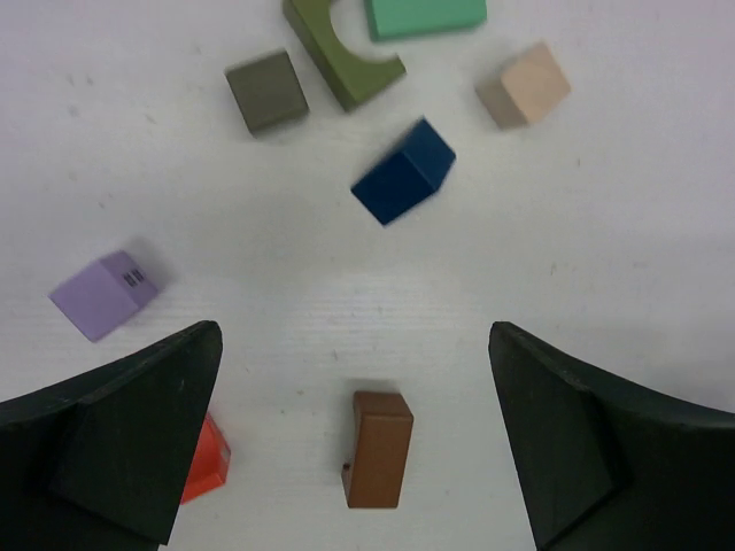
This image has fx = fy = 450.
**Would it be a mistake to describe the olive arch as being to the right of the purple cube seen at (103,295) in this photo?
A: yes
B: no**
B

**Which vertical rule-of-thirds line is the purple cube seen at (103,295) farther from: left or right?
A: right
B: left**
A

**If this photo were flipped left to right, which half would the red-orange block seen at (204,462) appear in, left or right?
A: left
B: right**
B

**To move the view from the beige cube seen at (523,85) over to the grey cube seen at (267,91), should the camera pan left or right?
A: left
B: right**
A

**Splitting the image with a vertical line between the olive arch and the beige cube seen at (523,85), is the olive arch in the left or right part?
A: left
B: right**
A

**If we want the brown bar and the grey cube seen at (267,91) less likely to touch, which way should the grey cube seen at (267,91) be nudged sideways in the picture, right or left?
A: left
B: right**
A

